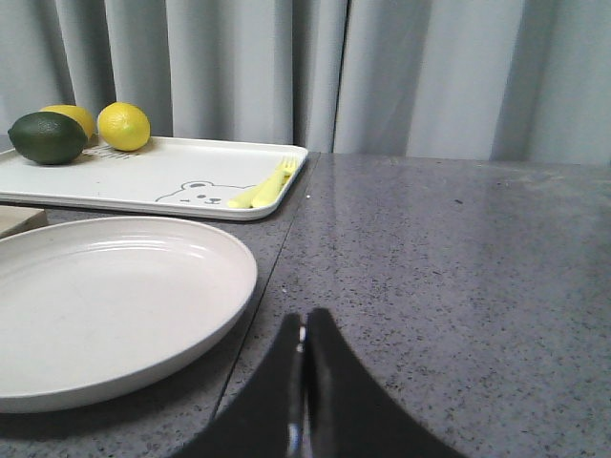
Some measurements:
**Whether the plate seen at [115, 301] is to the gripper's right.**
No.

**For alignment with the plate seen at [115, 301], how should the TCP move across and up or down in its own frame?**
0.125 meters left, 0.088 meters down.

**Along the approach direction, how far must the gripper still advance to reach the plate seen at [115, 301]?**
0.170 meters.

